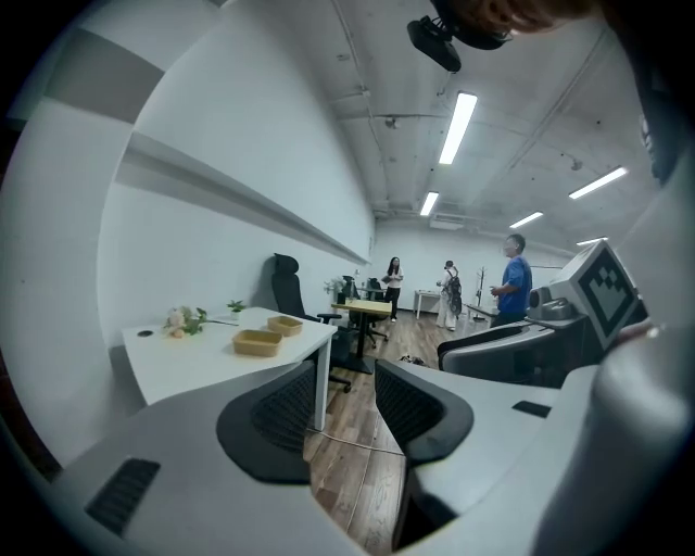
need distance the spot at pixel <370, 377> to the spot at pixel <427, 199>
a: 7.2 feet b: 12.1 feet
b
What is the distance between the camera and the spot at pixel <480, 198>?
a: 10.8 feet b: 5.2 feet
a
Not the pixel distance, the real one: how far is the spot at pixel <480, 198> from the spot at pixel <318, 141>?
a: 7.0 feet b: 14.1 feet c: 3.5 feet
b
